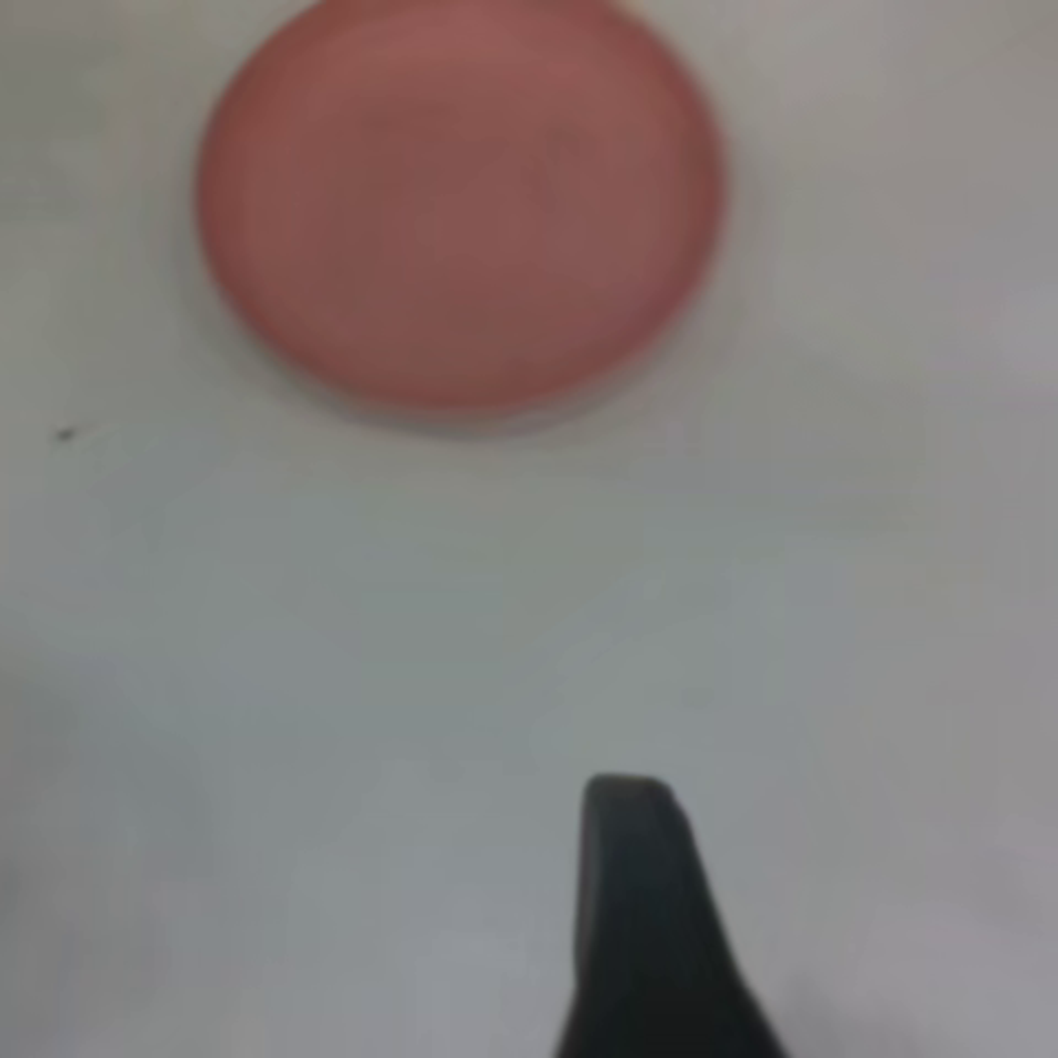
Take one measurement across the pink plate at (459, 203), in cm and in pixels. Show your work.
Real size: about 19.8 cm
Opposite edges: (197, 208), (724, 208)
Size in pixels = 724 - 197 = 527 px
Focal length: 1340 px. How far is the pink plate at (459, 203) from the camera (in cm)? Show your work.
Distance = focal length * real size / size in pixels = 1340 * 19.8 / 527 = 50.3 cm
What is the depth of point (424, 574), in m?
0.468
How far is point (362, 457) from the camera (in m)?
0.487
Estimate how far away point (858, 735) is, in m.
0.431
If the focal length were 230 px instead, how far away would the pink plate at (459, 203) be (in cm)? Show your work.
Distance = focal length * real size / size in pixels = 230 * 19.8 / 527 = 8.6 cm
